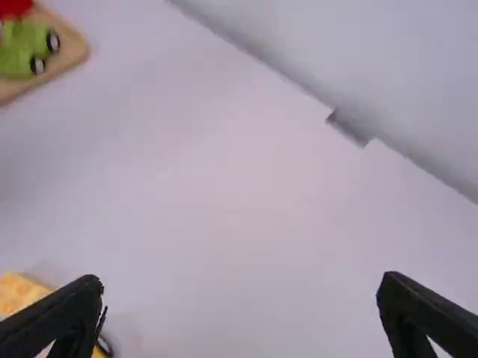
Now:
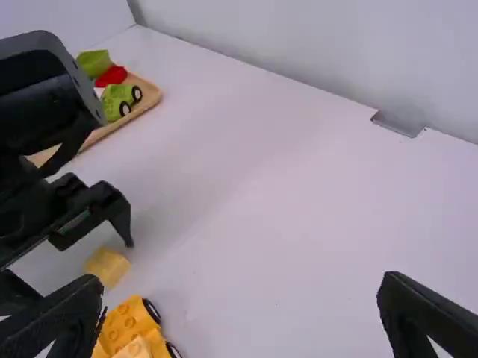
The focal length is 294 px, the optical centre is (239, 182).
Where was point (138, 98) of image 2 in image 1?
[55, 48]
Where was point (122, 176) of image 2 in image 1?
[42, 162]
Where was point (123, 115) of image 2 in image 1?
[35, 73]
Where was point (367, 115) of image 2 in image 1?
[322, 115]
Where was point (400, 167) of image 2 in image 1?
[349, 179]
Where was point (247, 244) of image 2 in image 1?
[202, 258]
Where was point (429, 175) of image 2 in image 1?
[372, 190]
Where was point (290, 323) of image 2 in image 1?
[246, 344]
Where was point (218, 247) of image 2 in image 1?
[170, 261]
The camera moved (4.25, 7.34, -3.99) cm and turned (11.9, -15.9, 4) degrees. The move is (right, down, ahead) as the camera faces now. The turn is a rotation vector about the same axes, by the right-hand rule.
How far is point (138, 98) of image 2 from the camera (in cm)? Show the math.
Same point in image 1: (55, 48)
Lens distortion: small
Without the rotation = (55, 48) rotated by (-11.9, 15.9, -4) degrees = (156, 135)
Shift in y = 135 − 98 = 37 px
Pixels from centre = 135 − 182 = -47 px
Depth = (focal length × move down − pixels from centre × move ahead) / shift = (294 × 7.34 − (-47) × (-3.99)) / 37 = (2157.96 − 187.53) / 37 = 1970.43 / 37 = 53.3 cm
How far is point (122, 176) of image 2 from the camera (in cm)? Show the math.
Same point in image 1: (42, 162)
Lens distortion: small
Without the rotation = (42, 162) rotated by (-11.9, 15.9, -4) degrees = (144, 232)
Shift in y = 232 − 176 = 56 px
Pixels from centre = 232 − 182 = 50 px
Depth = (focal length × move down − pixels from centre × move ahead) / shift = (294 × 7.34 − 50 × (-3.99)) / 56 = (2157.96 − (-199.5)) / 56 = 2357.46 / 56 = 42.1 cm
